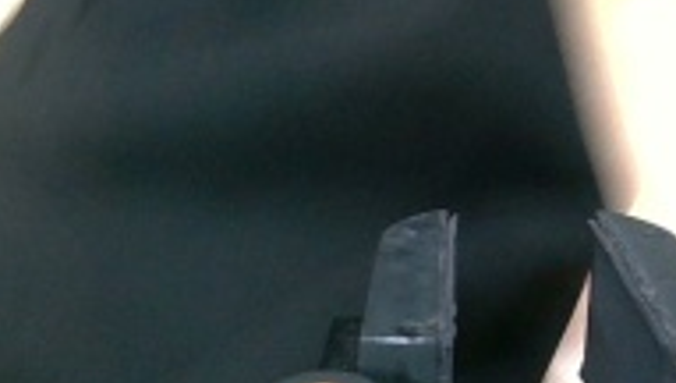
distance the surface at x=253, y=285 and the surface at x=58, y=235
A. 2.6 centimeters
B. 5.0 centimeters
B
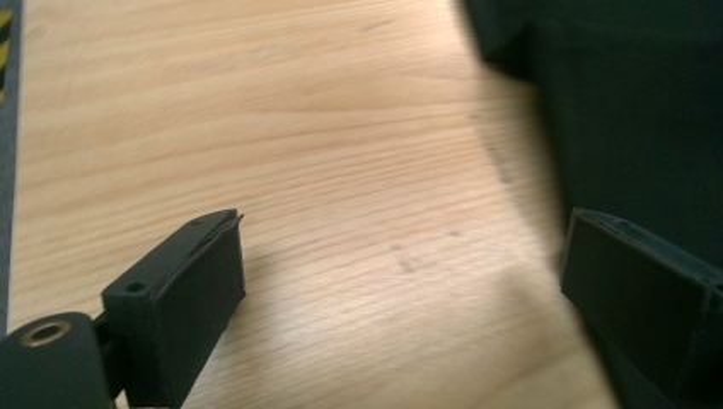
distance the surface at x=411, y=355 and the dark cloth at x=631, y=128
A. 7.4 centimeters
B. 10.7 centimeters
B
